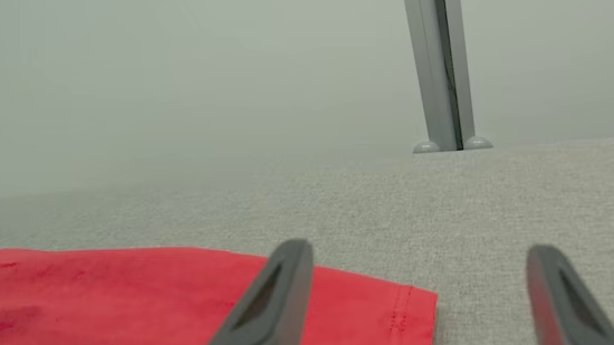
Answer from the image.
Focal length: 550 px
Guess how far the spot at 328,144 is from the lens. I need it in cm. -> 79.1
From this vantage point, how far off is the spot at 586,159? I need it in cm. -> 36.5
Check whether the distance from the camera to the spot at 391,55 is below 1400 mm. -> yes
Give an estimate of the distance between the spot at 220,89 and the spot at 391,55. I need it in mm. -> 248
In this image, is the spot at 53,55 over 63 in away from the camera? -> no
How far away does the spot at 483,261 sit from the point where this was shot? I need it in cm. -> 27.8
